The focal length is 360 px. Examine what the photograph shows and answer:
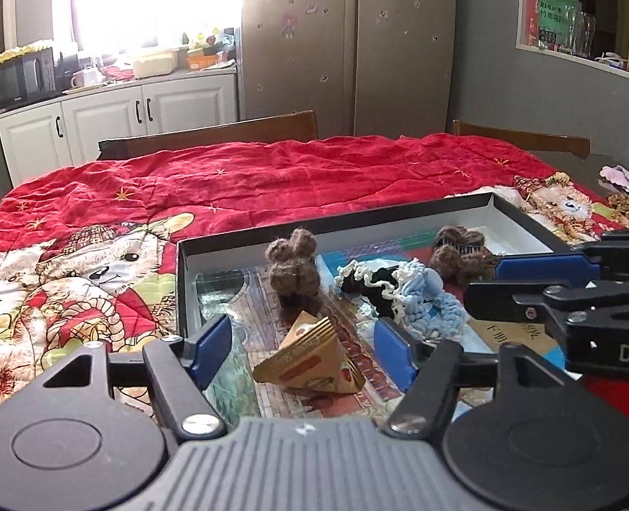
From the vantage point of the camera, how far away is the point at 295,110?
1.300 metres

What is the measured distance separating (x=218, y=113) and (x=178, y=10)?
2.532 ft

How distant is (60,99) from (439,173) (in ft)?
5.731

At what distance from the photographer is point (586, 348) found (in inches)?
3.52

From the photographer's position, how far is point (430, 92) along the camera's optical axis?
1.368 meters

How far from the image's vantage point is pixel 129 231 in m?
0.335

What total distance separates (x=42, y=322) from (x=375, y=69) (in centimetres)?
139.6

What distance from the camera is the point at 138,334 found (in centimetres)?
22.8

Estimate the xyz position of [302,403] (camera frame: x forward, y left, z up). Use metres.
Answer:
(0.189, 0.007, -0.083)

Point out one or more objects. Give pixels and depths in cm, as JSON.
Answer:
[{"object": "black shallow box", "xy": [358, 218], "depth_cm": 30.4}, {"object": "tan paper triangle", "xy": [311, 357], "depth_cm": 17.4}]

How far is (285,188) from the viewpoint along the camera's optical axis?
422 millimetres

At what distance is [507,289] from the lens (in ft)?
0.472

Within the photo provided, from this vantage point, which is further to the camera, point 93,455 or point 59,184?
point 59,184

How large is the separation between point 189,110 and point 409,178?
1395mm

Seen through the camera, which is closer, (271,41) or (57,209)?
(57,209)

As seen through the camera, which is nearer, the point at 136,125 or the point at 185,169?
the point at 185,169

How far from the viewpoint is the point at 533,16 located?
881 millimetres

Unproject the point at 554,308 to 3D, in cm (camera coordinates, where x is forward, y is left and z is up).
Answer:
(11.3, -9.2, -2.1)
